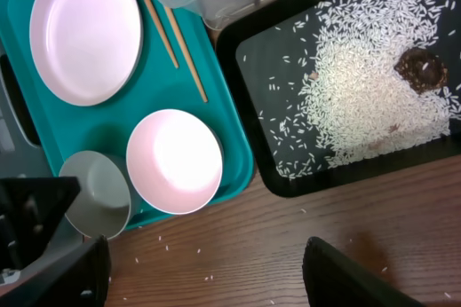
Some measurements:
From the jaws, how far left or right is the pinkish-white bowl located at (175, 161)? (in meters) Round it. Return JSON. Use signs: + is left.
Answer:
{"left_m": 0.04}
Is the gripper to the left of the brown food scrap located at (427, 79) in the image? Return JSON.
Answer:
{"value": true}
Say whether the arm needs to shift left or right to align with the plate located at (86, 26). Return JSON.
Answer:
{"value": "left"}
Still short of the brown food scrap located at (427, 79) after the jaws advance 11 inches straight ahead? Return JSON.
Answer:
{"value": false}
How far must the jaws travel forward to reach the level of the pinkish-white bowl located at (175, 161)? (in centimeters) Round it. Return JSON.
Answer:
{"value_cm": 25}
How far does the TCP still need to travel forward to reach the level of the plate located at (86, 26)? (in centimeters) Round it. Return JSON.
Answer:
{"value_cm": 35}
